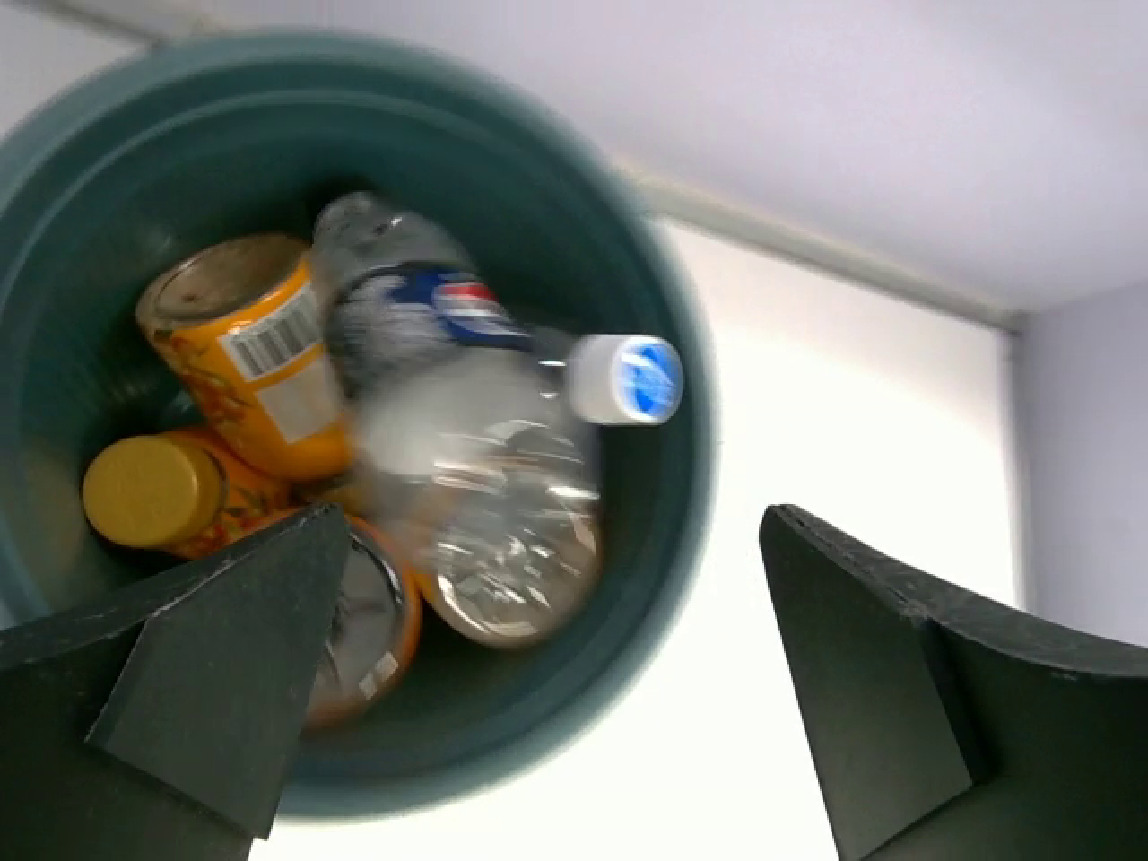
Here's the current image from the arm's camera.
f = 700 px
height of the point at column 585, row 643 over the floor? It's 8.8 inches up.
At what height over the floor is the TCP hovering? The tips are 12.2 inches up.
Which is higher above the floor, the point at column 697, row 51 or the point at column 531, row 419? The point at column 531, row 419 is higher.
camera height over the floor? The camera is at 17.6 inches.
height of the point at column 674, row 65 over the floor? Its height is 4.5 inches.
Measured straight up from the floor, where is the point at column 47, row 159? It's 10.0 inches up.
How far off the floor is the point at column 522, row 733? Its height is 9.1 inches.
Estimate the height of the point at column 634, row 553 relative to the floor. Its height is 8.8 inches.
